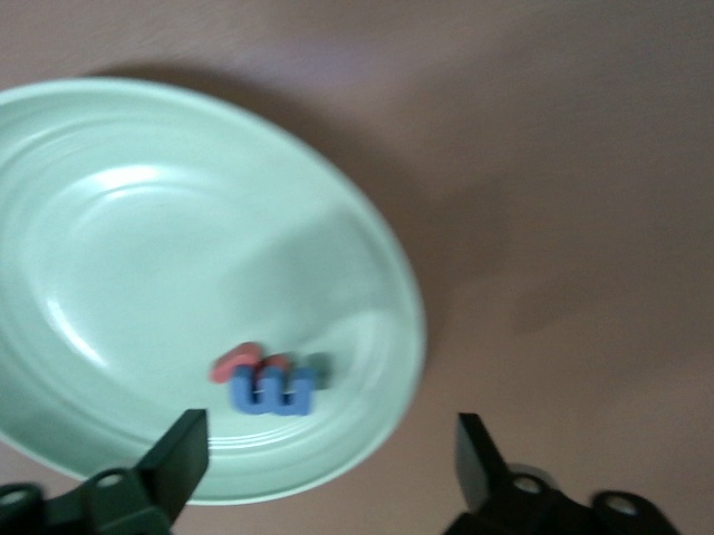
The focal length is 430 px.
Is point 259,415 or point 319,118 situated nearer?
point 319,118

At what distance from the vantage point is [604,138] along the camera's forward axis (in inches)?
6.05

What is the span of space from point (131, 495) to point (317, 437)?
11.9cm

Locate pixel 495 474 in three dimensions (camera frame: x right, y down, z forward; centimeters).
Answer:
(3.6, 5.4, 11.4)

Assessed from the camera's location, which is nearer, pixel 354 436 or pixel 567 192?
pixel 567 192

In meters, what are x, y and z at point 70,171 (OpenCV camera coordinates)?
(-0.103, -0.036, 0.152)

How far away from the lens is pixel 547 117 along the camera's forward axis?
150 millimetres

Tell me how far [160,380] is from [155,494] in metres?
0.102

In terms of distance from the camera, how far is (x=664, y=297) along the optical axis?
0.612 feet

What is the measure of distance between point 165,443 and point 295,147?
0.095 metres

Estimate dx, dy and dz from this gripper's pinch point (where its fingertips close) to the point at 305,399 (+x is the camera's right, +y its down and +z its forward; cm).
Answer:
(-1.4, -0.5, 2.9)

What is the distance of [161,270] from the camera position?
0.176m

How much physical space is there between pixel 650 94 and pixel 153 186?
0.178 m

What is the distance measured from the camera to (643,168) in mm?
159

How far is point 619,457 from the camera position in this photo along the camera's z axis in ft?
0.783

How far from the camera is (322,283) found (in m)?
0.176

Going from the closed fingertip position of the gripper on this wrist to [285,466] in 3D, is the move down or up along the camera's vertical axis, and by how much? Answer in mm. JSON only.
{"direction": "down", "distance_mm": 36}

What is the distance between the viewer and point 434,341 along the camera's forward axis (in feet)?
0.651

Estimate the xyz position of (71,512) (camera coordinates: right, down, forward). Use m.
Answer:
(-0.067, 0.056, 0.100)

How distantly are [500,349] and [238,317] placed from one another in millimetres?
120

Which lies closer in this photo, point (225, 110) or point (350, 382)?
point (225, 110)

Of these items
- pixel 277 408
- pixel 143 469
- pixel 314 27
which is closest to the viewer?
pixel 143 469

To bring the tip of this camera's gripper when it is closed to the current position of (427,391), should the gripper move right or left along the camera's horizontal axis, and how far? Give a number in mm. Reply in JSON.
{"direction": "right", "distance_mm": 44}

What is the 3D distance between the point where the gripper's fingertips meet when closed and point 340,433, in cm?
4.3

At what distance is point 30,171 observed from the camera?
0.150 metres

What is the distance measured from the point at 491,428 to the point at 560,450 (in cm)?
4.5

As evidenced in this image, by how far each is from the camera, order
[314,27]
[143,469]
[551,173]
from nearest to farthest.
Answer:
[143,469] → [314,27] → [551,173]
